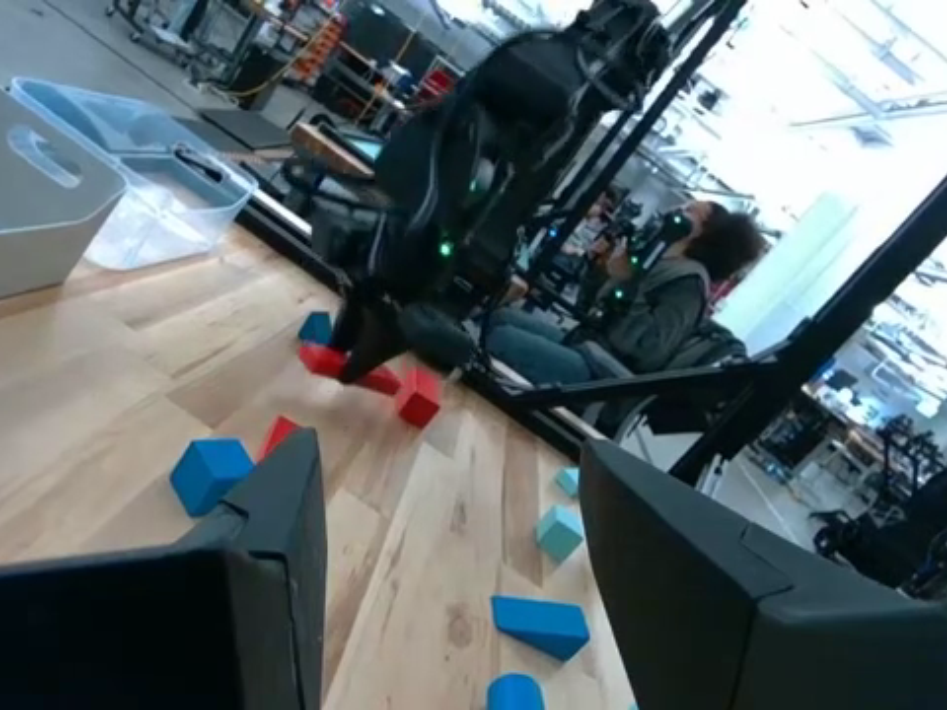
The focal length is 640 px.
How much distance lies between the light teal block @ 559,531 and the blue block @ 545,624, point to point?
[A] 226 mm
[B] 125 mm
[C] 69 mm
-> [B]
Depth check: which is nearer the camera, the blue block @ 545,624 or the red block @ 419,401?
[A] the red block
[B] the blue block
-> [B]
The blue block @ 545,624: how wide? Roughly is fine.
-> 34 mm.
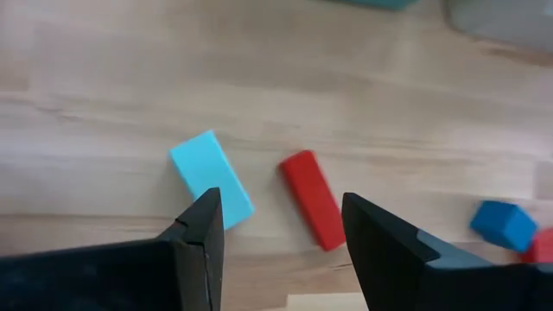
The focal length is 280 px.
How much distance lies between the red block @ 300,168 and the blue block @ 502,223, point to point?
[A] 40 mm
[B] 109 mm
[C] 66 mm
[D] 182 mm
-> [D]
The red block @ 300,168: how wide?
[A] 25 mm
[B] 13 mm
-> [A]
